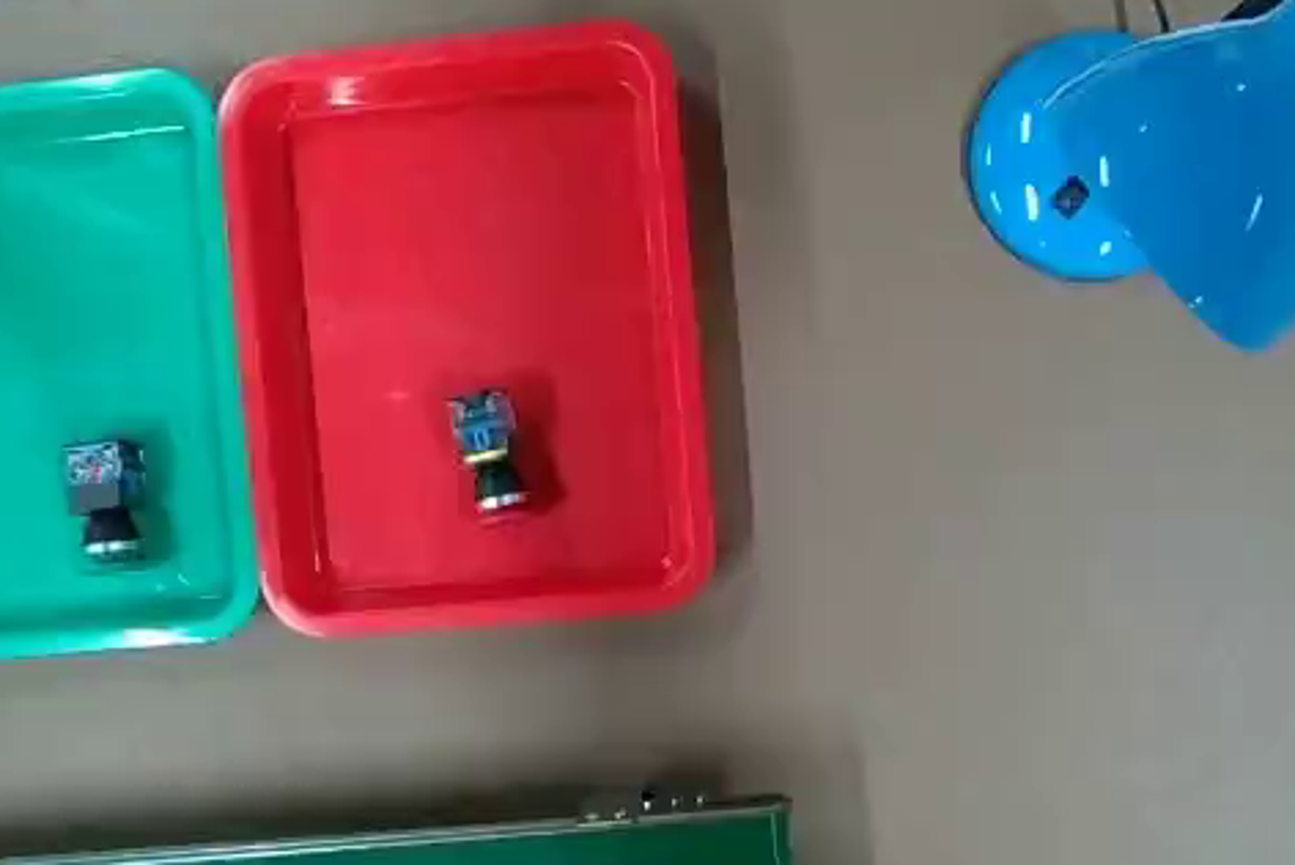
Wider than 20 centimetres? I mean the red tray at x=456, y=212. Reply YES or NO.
YES

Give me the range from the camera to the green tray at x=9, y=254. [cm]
Approximately 64.2 centimetres.

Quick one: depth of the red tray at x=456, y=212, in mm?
Around 625 millimetres.

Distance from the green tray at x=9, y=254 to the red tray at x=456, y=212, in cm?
~27.8 centimetres

